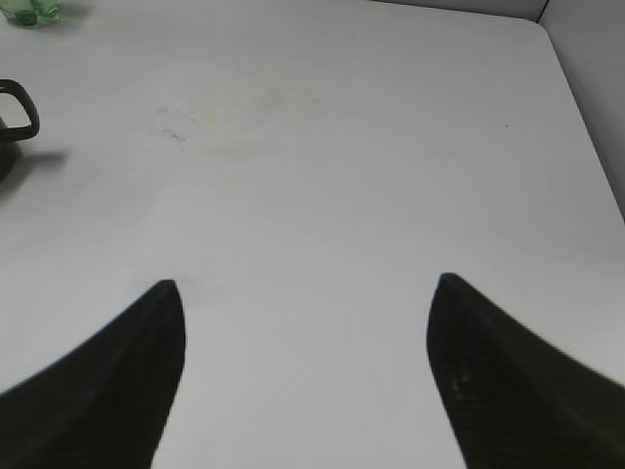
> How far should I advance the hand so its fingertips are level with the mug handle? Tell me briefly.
Around 279 mm to go.
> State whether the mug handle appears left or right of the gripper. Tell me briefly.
Confirmed: left.
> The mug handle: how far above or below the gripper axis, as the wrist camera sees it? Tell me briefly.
Should be 11 mm up.
